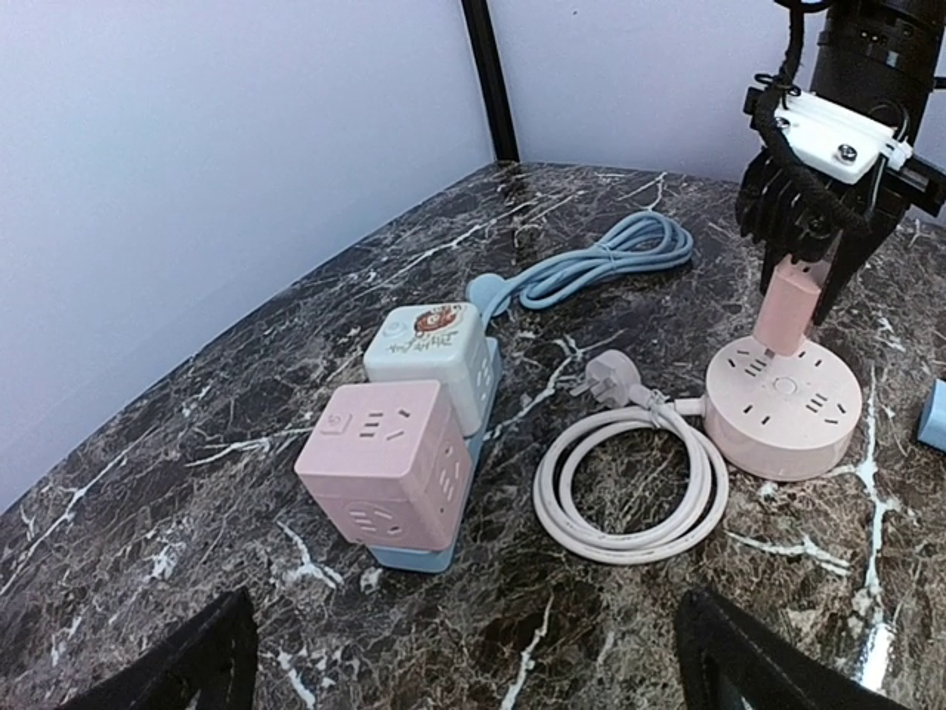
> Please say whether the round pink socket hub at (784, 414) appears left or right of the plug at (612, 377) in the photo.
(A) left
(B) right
(B)
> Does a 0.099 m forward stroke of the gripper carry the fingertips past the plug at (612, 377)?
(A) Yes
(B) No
(B)
